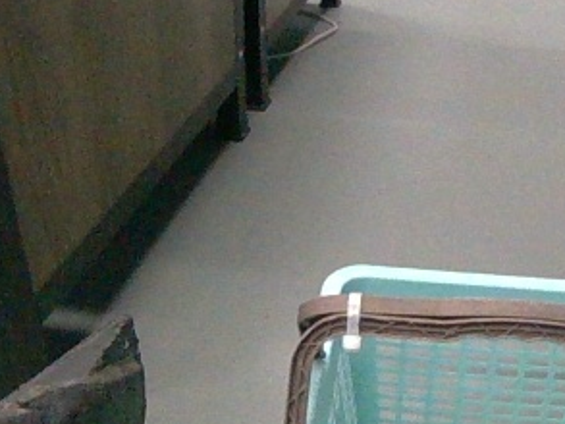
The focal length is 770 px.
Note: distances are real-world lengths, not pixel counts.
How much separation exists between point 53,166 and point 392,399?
0.40 meters

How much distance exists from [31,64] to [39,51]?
1.8cm

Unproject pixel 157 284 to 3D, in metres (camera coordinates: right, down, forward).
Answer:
(-0.150, 0.088, 0.977)

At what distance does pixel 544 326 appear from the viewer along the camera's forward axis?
0.44 metres

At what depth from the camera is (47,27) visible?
2.448 ft

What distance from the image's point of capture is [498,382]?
69.1cm

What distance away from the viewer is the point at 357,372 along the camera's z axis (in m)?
0.70

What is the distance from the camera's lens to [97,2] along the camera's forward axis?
826 millimetres

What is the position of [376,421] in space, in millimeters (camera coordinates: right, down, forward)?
(90, 196, 724)

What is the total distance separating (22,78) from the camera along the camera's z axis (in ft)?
2.37

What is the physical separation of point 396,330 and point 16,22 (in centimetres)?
45.5

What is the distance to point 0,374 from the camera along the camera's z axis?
790 mm

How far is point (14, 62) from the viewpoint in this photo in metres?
0.71

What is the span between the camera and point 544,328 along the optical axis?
0.44 m

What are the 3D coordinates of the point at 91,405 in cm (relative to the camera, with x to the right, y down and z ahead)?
(-2.1, 2.1, 9.0)

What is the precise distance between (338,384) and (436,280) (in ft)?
0.41
